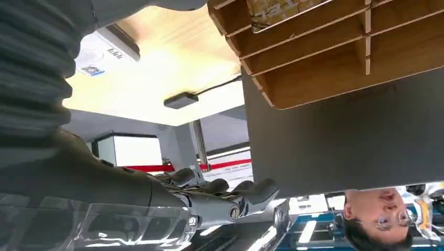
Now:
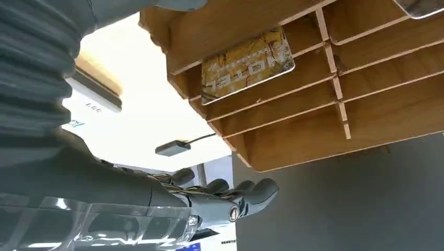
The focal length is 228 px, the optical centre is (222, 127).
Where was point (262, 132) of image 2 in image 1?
[283, 72]
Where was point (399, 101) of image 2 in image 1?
[418, 36]
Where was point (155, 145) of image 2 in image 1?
[164, 97]
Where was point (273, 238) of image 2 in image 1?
[287, 171]
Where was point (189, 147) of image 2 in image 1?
[197, 99]
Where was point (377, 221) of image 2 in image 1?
[381, 151]
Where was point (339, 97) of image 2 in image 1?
[367, 31]
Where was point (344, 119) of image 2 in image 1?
[367, 54]
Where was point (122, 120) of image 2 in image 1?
[136, 69]
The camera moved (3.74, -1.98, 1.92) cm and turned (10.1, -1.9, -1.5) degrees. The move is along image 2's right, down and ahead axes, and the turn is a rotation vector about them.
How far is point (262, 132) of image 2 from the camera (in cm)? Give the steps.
Same point in image 1: (283, 72)
Lens distortion: small
Corrected for the turn = (283, 72) rotated by (-10.1, 1.9, 1.5) degrees = (290, 115)
Parallax in x = 290 - 262 = 28 px
Pixels from centre = 290 - 222 = 68 px
Depth = (focal length · move right - pixels from centre · move ahead) / parallax = (228 · 3.74 - 68 · 1.92) / 28 = (852.72 - 130.56) / 28 = 722.16 / 28 = 25.8 cm
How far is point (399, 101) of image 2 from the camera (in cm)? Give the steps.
Same point in image 1: (418, 36)
Lens distortion: small
Corrected for the turn = (418, 36) rotated by (-10.1, 1.9, 1.5) degrees = (423, 83)
Parallax in x = 423 - 399 = 24 px
Pixels from centre = 423 - 222 = 201 px
Depth = (focal length · move right - pixels from centre · move ahead) / parallax = (228 · 3.74 - 201 · 1.92) / 24 = (852.72 - 385.92) / 24 = 466.8 / 24 = 19.4 cm
